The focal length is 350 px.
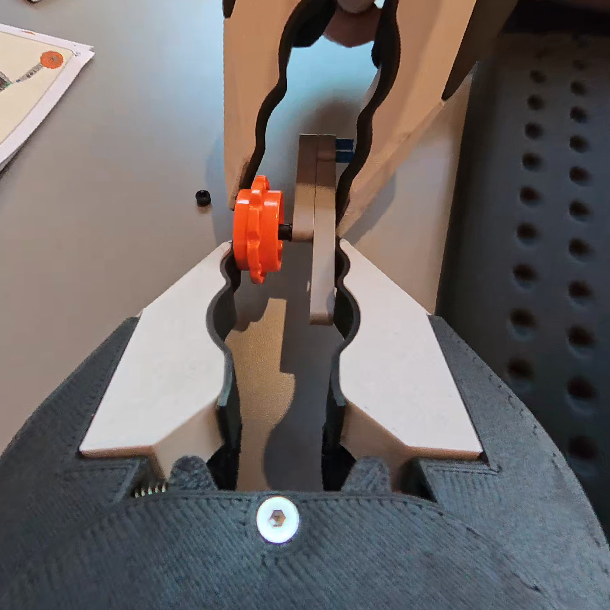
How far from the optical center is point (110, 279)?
158 millimetres

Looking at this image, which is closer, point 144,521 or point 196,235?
point 144,521

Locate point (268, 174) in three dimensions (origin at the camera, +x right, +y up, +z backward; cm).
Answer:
(-2.1, 7.2, -18.4)

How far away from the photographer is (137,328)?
89mm

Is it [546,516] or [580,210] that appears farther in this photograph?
[580,210]

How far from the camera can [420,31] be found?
0.363 ft

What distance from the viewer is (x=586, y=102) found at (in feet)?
0.635

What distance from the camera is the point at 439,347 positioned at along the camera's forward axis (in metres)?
0.086

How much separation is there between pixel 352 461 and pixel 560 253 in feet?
0.423

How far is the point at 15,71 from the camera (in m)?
0.185

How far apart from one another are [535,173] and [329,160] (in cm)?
10.9

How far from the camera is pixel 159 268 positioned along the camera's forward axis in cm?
16.3

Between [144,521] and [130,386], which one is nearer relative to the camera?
[144,521]

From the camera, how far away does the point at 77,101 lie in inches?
7.30

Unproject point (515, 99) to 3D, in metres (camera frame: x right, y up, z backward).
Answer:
(0.115, 0.114, -0.190)

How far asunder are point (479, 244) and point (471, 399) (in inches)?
4.30

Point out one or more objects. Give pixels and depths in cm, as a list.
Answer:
- orange gear (258, 228): 11.4 cm
- tiny black pin (203, 197): 17.5 cm

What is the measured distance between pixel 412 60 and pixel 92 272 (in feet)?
0.518
